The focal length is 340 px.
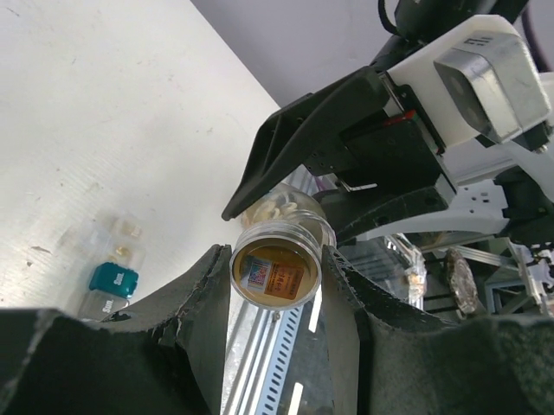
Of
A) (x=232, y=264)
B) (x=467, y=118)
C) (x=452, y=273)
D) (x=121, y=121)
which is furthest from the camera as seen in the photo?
(x=452, y=273)

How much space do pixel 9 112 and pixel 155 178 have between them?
0.522ft

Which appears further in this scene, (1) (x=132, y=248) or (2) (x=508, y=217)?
(2) (x=508, y=217)

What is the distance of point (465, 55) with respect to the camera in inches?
5.77

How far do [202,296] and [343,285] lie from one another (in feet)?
0.13

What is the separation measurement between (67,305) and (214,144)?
0.988 ft

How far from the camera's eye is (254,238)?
135mm

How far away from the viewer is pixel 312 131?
195 millimetres

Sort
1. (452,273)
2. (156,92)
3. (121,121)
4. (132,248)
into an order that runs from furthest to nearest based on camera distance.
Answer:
(452,273), (156,92), (121,121), (132,248)

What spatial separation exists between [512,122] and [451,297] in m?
2.01

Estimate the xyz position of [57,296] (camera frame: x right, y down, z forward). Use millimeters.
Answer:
(-208, 81, 317)

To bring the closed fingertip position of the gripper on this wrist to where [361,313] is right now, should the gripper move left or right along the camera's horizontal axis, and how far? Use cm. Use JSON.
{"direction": "right", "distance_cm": 1.9}

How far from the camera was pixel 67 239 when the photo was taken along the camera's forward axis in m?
0.34

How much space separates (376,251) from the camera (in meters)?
0.83

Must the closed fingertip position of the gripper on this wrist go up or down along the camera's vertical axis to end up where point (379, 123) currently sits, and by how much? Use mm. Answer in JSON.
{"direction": "up", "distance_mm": 71}

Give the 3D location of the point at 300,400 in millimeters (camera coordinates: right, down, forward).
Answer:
(35, 286, 507)

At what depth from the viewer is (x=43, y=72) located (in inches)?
14.52

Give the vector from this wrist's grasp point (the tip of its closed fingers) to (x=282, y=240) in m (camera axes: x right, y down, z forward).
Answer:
(0.002, -0.006, -0.015)

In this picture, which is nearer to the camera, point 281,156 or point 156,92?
point 281,156

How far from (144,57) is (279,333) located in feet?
1.47

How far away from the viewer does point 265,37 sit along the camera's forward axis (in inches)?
25.82

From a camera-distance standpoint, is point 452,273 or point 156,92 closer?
point 156,92

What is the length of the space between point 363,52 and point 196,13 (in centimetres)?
30.9

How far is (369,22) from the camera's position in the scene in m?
0.59

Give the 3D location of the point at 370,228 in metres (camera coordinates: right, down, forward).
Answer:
(0.062, 0.012, 0.228)

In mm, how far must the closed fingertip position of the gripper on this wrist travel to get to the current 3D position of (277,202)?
67

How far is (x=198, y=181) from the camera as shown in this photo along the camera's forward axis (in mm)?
484
